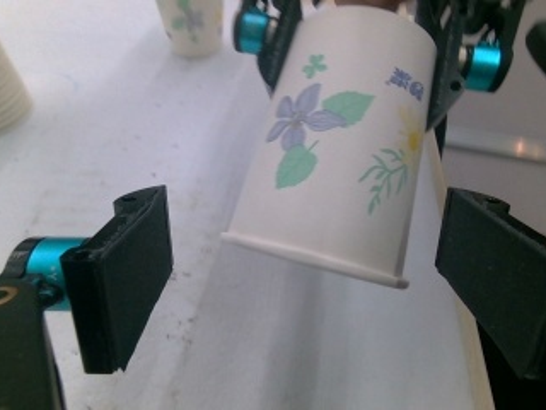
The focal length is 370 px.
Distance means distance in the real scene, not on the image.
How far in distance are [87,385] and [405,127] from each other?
18.1 centimetres

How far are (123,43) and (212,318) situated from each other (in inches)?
12.42

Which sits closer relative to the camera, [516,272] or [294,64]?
[516,272]

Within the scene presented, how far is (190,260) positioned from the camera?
220 millimetres

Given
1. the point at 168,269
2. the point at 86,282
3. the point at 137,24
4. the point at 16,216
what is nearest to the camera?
the point at 86,282

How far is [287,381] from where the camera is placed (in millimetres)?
179

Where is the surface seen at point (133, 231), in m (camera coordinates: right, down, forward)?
(-0.031, 0.006, 0.082)

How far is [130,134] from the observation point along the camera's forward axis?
0.291 metres

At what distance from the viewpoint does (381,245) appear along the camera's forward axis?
10.6 cm

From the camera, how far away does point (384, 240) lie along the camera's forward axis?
0.107 m

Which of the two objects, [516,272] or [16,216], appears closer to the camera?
[516,272]

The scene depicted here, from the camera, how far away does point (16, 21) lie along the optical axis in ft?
1.336

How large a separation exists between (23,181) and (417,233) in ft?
0.886

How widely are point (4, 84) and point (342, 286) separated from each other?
0.287 meters

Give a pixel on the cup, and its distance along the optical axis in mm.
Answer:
[336, 161], 109 mm

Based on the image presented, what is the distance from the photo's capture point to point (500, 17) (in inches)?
5.07

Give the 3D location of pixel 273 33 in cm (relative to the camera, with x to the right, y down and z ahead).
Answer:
(0.0, -6.6, 14.2)

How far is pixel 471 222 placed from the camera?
0.305 ft
